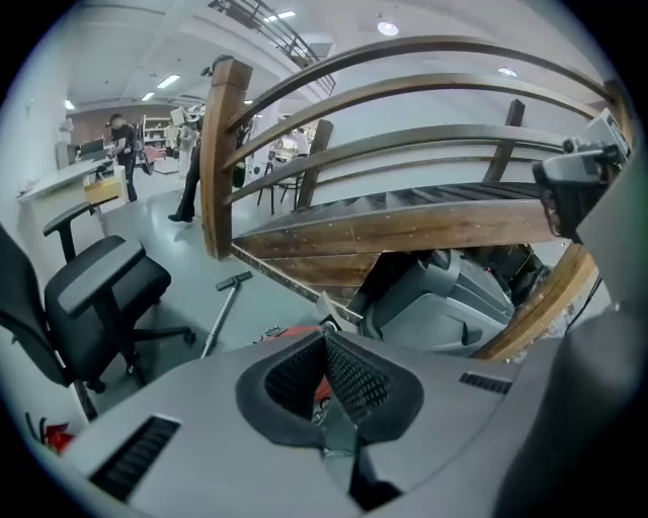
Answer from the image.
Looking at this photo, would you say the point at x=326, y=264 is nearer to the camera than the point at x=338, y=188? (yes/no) yes
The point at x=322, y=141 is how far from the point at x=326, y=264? ~1.74 metres
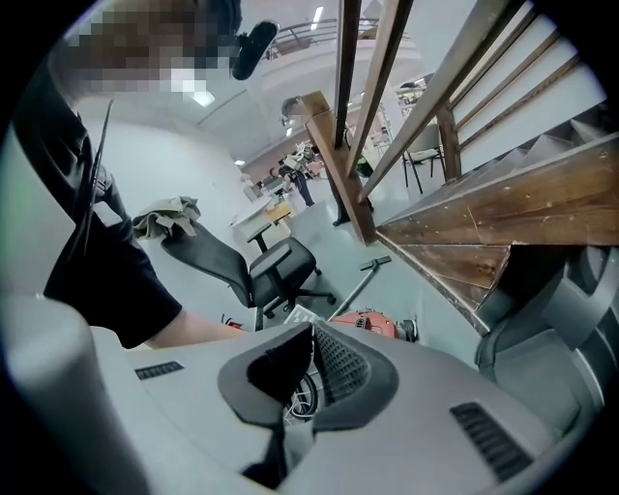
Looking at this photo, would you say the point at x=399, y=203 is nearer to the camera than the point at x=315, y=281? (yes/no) no
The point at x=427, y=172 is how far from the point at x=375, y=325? ~2.70 metres
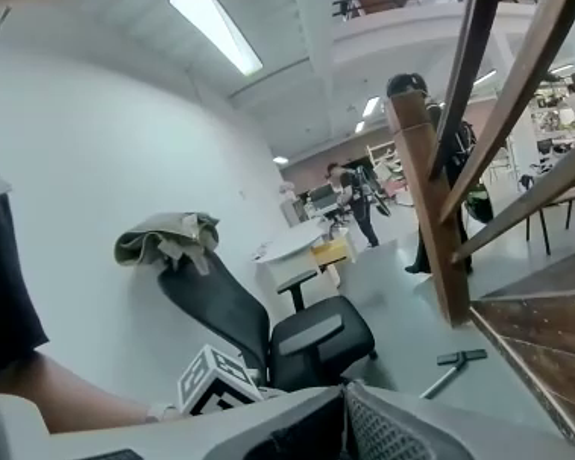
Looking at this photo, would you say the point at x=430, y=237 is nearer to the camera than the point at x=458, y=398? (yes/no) no
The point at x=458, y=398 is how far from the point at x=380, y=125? ~5.28 metres
